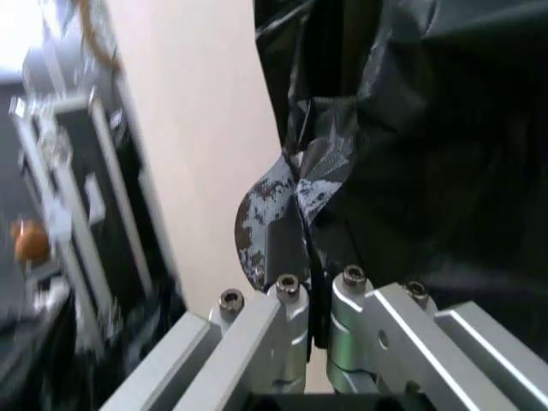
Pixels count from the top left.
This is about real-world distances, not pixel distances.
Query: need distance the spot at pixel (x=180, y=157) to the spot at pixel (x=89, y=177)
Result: About 61.6 centimetres.
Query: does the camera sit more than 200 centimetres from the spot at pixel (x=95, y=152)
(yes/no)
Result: No.
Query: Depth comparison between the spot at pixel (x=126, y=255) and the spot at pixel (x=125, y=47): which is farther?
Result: The spot at pixel (x=126, y=255).
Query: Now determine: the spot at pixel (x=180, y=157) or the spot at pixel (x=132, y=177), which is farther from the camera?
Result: The spot at pixel (x=132, y=177).
